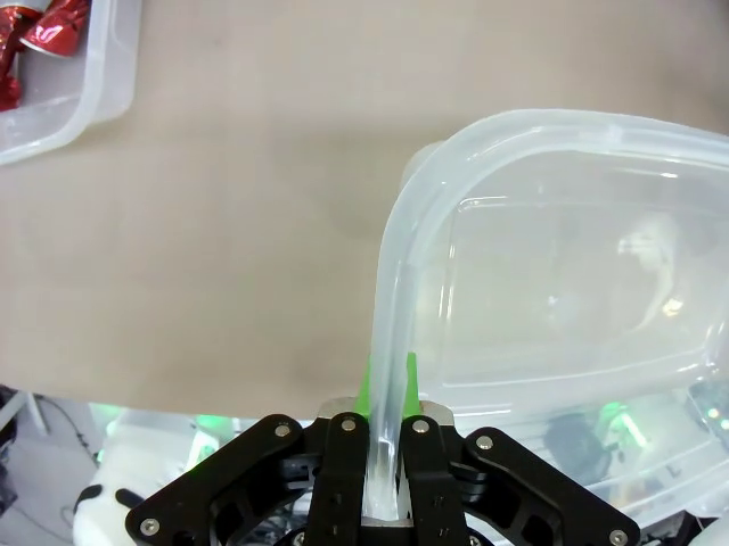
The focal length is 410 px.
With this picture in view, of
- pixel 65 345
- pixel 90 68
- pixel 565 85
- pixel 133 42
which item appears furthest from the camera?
pixel 65 345

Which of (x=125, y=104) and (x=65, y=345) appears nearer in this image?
(x=125, y=104)

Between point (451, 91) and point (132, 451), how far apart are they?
0.533 meters

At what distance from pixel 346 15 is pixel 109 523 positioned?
53.0cm

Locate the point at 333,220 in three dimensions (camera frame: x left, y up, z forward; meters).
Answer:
(0.025, 0.047, 0.324)

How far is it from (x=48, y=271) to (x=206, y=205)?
18.5 centimetres

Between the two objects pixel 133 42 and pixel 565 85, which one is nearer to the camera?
pixel 133 42

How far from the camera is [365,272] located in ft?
1.115

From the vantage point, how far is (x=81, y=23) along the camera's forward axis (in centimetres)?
21.7

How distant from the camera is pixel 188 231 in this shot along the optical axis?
317mm

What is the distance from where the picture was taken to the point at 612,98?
0.990ft

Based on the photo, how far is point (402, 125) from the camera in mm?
302

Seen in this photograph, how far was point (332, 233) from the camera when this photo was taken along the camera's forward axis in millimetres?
328

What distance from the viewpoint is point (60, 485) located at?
1.540 meters

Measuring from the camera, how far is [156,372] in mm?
359

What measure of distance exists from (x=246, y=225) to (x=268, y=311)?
2.98 inches

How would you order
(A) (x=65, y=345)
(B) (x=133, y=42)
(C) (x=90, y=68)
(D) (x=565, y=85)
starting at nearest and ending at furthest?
1. (C) (x=90, y=68)
2. (B) (x=133, y=42)
3. (D) (x=565, y=85)
4. (A) (x=65, y=345)

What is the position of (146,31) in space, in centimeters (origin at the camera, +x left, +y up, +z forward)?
(17.5, 19.9, 25.7)

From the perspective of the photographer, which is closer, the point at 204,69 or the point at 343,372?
the point at 204,69

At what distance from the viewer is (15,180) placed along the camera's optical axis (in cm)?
28.3

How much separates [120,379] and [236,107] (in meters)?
0.285

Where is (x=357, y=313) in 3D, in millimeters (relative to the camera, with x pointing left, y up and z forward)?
(6, -29, 352)

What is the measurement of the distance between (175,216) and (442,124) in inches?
8.90
